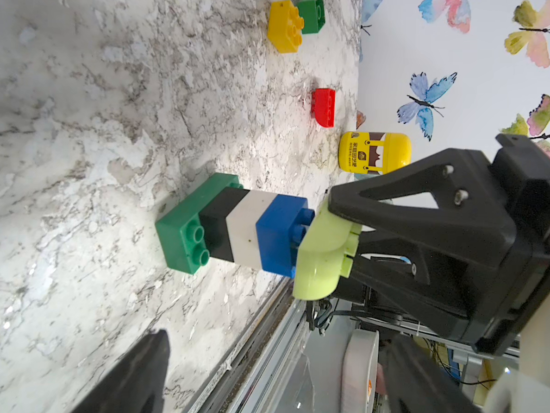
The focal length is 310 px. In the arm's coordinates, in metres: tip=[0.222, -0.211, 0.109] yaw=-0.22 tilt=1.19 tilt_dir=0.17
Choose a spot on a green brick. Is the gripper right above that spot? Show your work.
Green brick: pixel (178, 227)
Where the gripper would land: (65, 285)
Offset right in the picture: about 0.051 m
Offset up in the picture: about 0.012 m
Picture right, in the arm's axes = (cos(yaw), sin(yaw)) = (cos(-0.22), sin(-0.22)) = (0.976, -0.218)
Picture up, in the arm's axes = (-sin(yaw), cos(yaw)) = (0.218, 0.976)
Move = offset right * picture right + offset up * picture up = 0.051 * (0.976, -0.218) + 0.012 * (0.218, 0.976) = (0.052, 0.001) m
Goal = tip + move = (0.222, -0.211) + (0.052, 0.001) = (0.274, -0.210) m
Length of the move = sqrt(0.052^2 + 0.001^2) = 0.052 m
Lined up (within 0.02 m)? 0.052 >= 0.02, so no
